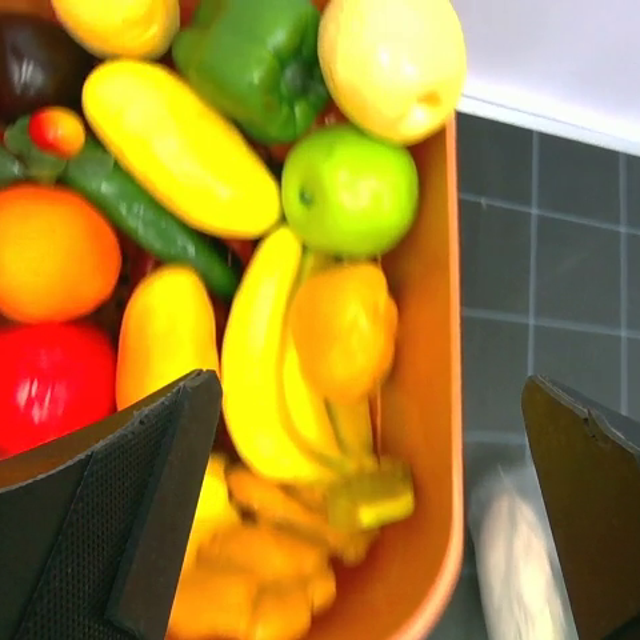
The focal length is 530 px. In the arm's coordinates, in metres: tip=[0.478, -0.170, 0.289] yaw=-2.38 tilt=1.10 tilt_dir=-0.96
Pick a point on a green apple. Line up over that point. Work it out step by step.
Green apple: at (350, 186)
Where the gripper would land: (289, 409)
Offset right in the picture ≈ 0.019 m
Offset up in the picture ≈ 0.116 m
Picture right, in the arm's axes = (cos(yaw), sin(yaw)) = (cos(-2.38), sin(-2.38)) = (-0.724, -0.690)
Picture up, in the arm's axes = (-sin(yaw), cos(yaw)) = (0.690, -0.724)
Move = offset right × picture right + offset up × picture up = 0.019 × (-0.724, -0.690) + 0.116 × (0.690, -0.724) = (0.066, -0.097) m
New position = tip + move = (0.478, -0.170) + (0.066, -0.097) = (0.544, -0.267) m
Distance to move = √(0.066² + (-0.097)²) = 0.117 m
Lined up before moving (within 0.02 m)? 0.117 ≥ 0.02, so no
